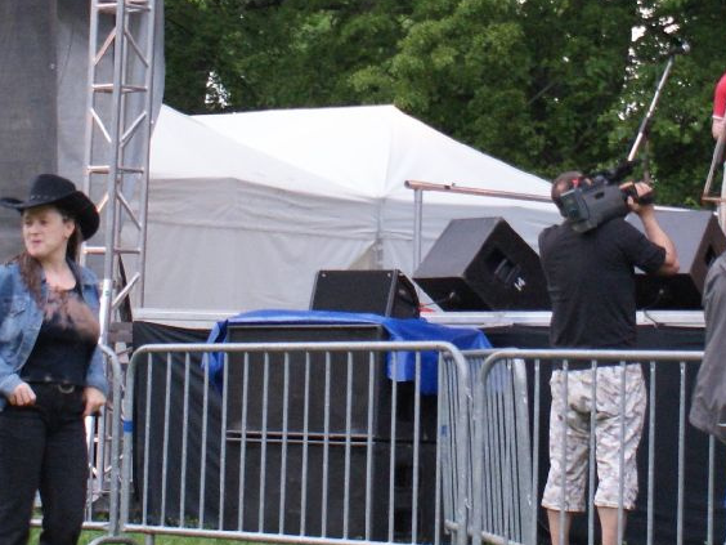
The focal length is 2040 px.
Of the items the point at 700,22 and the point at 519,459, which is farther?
the point at 700,22

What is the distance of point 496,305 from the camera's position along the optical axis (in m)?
12.1

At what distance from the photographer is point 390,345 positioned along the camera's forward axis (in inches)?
344

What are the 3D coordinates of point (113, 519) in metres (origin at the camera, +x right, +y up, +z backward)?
(-1.24, -1.23, -10.09)

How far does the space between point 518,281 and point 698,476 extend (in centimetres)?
240

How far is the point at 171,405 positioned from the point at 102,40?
309cm

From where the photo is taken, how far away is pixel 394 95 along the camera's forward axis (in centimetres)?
2256

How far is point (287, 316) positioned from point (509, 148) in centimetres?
1279

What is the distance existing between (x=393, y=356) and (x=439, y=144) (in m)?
8.77

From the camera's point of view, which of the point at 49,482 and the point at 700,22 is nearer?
the point at 49,482

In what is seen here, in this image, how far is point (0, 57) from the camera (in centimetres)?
1313

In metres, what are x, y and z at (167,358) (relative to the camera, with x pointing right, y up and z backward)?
(-0.98, -0.44, -10.28)

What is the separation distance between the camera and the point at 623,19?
23.8m

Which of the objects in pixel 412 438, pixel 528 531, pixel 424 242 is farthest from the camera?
pixel 424 242

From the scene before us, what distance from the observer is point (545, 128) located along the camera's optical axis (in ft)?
76.7

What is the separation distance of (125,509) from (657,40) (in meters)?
15.1

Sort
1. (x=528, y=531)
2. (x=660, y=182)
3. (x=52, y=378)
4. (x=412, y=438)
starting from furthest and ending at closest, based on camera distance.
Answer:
(x=660, y=182), (x=412, y=438), (x=528, y=531), (x=52, y=378)

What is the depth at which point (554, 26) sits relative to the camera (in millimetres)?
23627

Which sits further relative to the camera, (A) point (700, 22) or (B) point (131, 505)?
(A) point (700, 22)

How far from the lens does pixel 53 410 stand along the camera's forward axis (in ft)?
23.1

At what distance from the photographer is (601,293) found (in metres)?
9.07

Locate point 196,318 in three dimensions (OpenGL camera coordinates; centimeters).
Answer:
(-97, -27, -1178)

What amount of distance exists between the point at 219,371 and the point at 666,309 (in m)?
2.83
